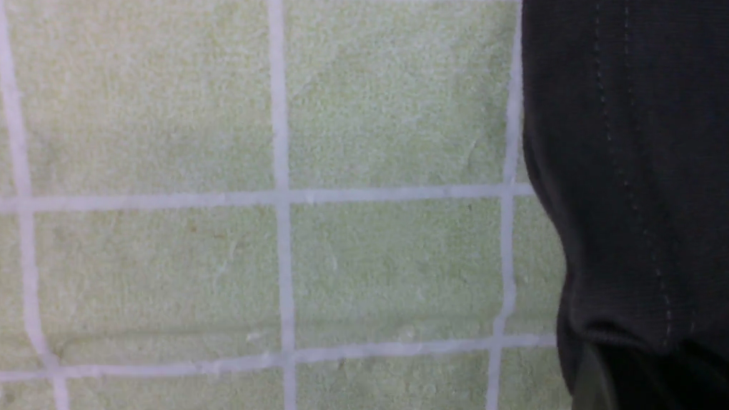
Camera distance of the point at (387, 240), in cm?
13.7

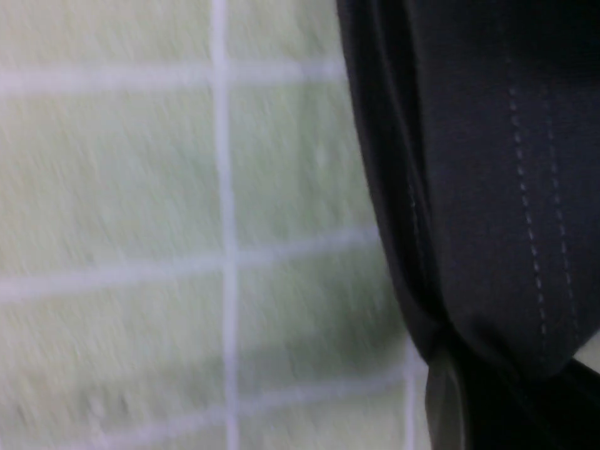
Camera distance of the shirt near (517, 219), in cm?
10.9

